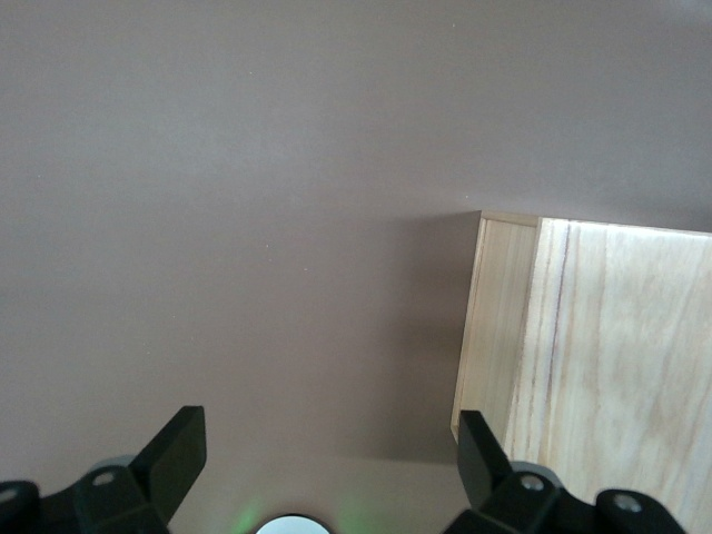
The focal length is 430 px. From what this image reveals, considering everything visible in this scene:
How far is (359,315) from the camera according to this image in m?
0.654

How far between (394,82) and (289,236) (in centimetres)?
26.2

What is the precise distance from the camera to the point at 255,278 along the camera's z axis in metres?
0.644

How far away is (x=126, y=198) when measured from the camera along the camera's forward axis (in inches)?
24.48

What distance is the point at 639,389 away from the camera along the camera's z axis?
1.488 feet

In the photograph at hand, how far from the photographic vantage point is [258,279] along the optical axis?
64.4cm

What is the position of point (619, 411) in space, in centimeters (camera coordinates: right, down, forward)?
(27.8, 14.9, 45.7)

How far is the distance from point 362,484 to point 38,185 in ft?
2.200

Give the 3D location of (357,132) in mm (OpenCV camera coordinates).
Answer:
(-3, -197, 610)

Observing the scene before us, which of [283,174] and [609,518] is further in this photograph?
[283,174]

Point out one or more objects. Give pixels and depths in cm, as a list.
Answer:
- wooden box (606, 356): 44.7 cm

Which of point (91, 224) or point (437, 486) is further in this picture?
point (437, 486)

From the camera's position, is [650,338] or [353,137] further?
[353,137]

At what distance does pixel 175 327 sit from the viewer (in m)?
0.655

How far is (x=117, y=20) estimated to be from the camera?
22.92 inches

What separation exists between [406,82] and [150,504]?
0.608 meters

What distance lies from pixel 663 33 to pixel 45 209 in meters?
0.912

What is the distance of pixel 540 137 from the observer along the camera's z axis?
0.614m
